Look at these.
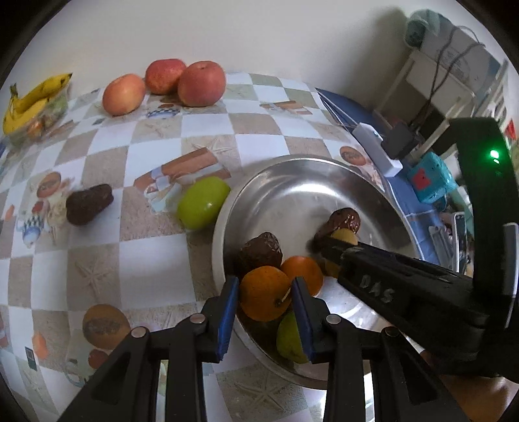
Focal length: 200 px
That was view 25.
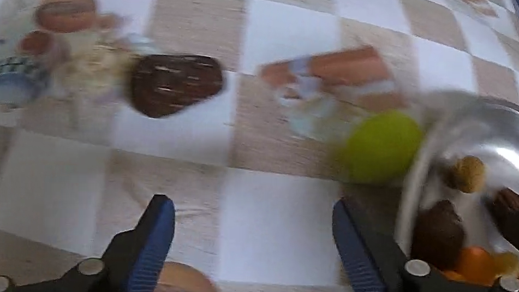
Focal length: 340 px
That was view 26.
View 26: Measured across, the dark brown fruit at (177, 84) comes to 32 millimetres.
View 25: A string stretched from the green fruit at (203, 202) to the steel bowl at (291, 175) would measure 102 millimetres.
